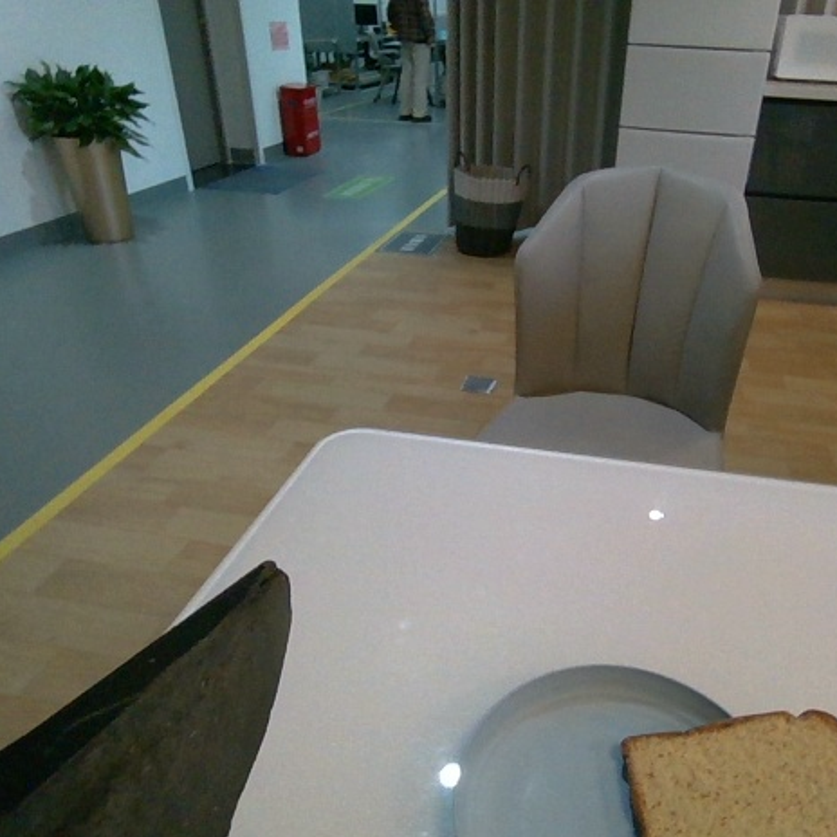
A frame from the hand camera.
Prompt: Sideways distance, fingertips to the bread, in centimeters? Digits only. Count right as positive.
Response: 13.7

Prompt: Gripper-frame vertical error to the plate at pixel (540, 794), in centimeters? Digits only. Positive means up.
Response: -35.0

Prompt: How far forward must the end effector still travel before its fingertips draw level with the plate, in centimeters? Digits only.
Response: 20.4

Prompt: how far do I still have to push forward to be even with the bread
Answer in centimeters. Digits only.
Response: 18.6

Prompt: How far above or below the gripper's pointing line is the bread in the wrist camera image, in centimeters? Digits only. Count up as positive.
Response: -31.8

